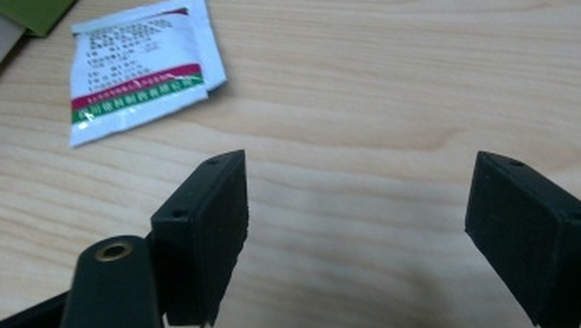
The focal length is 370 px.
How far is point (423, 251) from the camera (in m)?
0.125
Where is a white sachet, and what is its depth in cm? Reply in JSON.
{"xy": [141, 69], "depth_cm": 16.5}
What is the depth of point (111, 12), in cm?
20.3
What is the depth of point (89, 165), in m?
0.147
